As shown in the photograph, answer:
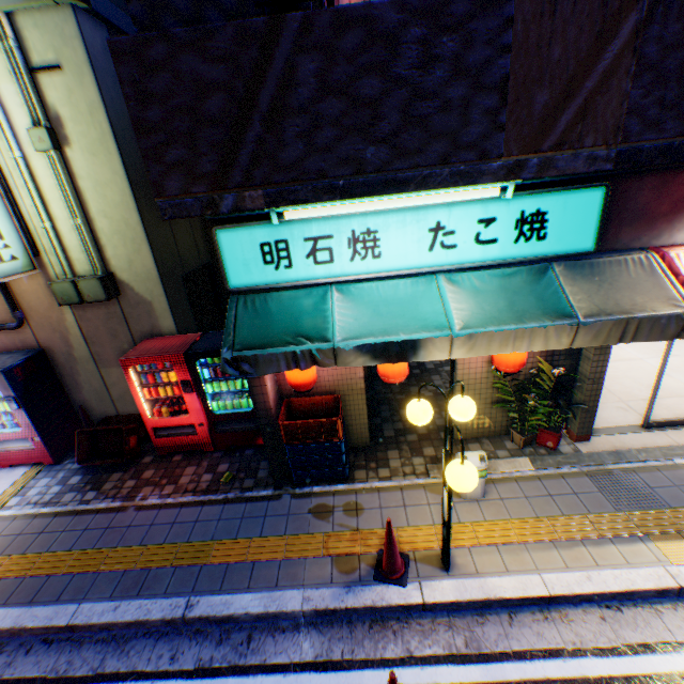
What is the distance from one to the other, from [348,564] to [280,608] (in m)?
0.91

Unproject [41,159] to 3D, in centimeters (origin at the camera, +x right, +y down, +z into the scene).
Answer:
(-468, -283, 532)

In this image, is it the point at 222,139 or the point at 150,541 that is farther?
the point at 150,541

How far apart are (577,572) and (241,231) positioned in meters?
5.50

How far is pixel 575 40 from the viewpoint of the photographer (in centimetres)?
242

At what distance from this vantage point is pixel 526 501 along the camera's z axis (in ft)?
15.8

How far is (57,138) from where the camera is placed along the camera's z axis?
5.17 m

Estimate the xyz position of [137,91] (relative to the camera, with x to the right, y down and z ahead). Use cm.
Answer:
(-152, -187, 255)

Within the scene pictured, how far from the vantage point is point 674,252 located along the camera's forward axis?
3994 mm

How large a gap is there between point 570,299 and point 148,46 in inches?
175

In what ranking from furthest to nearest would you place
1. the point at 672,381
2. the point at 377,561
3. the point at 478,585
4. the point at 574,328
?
the point at 672,381
the point at 377,561
the point at 478,585
the point at 574,328

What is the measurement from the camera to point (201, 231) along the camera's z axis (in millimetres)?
7980

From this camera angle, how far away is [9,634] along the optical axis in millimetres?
4082

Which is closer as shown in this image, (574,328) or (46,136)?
(574,328)

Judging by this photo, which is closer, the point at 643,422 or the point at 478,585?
the point at 478,585

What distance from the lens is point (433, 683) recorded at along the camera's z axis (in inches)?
132

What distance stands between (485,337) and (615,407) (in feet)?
15.3

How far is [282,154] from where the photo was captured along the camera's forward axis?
2715mm

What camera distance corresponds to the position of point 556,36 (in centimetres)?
241

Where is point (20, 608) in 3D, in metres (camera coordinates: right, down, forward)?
(-3.95, 3.28, 4.21)

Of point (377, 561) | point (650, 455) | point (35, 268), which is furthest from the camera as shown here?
point (35, 268)

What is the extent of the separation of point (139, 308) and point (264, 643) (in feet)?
18.1

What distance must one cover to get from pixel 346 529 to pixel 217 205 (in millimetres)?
4310
